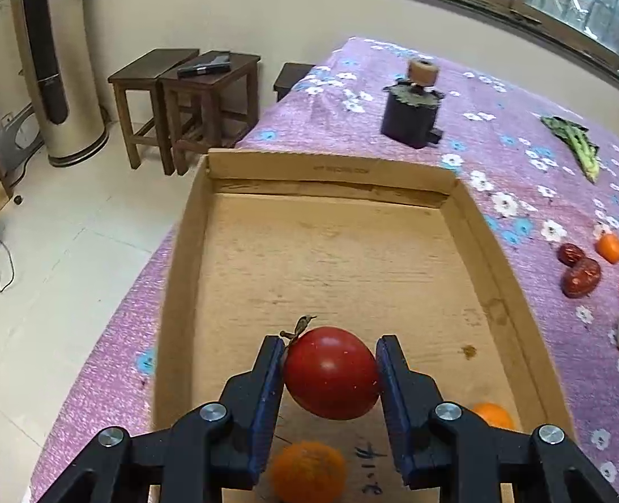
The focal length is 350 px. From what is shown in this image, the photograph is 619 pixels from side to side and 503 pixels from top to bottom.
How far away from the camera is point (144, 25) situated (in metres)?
1.270

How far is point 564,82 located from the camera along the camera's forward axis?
98.4cm

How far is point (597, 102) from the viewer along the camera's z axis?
3.174 ft

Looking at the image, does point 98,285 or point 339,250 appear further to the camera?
point 98,285

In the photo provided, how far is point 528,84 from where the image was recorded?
3.464ft

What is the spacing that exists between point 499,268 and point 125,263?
1.219 m

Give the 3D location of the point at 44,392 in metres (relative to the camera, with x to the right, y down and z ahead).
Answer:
(-0.832, 0.430, 0.786)

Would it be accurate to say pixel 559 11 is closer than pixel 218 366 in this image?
No

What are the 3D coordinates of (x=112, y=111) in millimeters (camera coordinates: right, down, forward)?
(-1150, -808, 1676)

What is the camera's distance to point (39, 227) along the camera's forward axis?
3.938ft

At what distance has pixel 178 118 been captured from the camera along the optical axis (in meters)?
1.269

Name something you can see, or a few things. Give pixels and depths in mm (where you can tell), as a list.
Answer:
- stem [301,325]
- cork [423,73]: 311 mm
- cardboard tray [346,246]: 243 mm
- green vegetable [576,145]: 414 mm

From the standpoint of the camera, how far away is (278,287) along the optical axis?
0.212 m

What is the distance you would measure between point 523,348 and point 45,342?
4.155 ft

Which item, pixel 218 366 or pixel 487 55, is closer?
pixel 218 366

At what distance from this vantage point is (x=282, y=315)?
0.657 feet

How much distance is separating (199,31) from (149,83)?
38.2 centimetres

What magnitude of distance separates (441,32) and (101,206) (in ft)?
5.028
